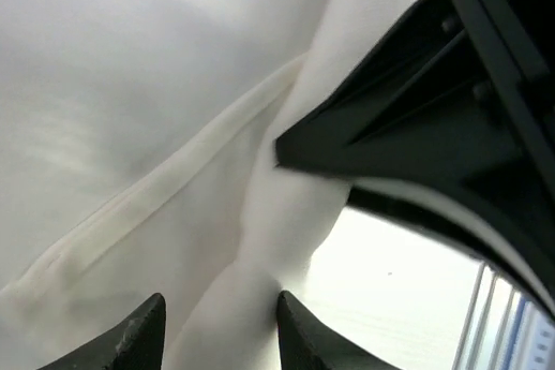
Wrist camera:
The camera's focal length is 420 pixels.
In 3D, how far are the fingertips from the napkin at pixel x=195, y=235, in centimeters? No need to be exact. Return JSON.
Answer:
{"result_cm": 3}
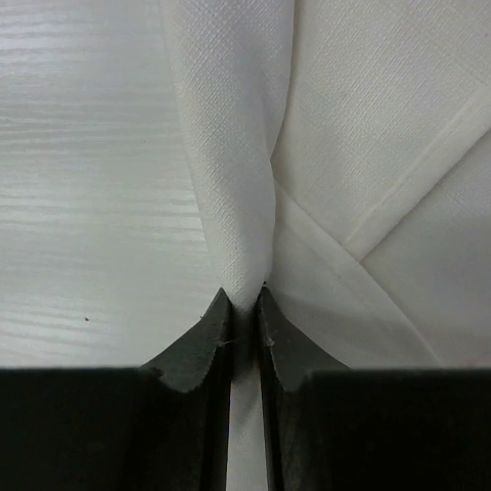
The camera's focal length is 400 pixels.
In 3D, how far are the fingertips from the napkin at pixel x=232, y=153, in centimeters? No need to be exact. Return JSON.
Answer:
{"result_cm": 5}
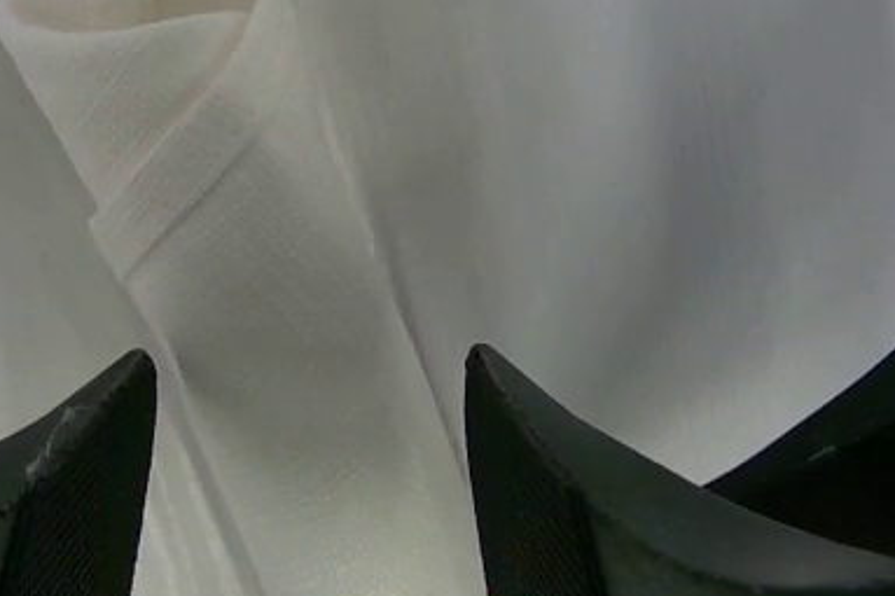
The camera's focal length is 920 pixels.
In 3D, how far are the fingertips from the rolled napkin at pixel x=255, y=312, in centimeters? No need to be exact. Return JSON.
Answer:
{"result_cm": 2}
